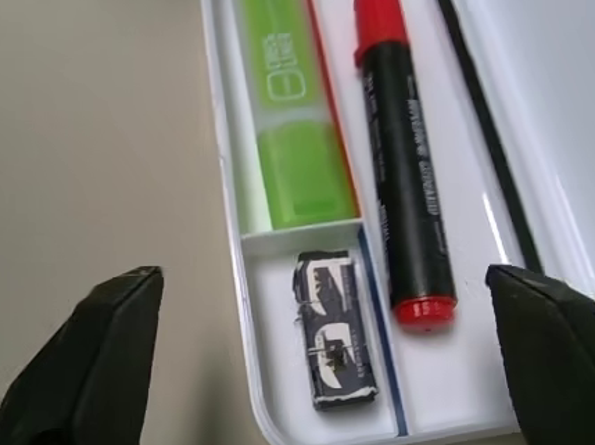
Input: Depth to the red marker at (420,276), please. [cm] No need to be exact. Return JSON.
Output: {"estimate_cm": 15}
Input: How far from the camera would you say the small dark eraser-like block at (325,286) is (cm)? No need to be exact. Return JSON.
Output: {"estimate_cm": 15}
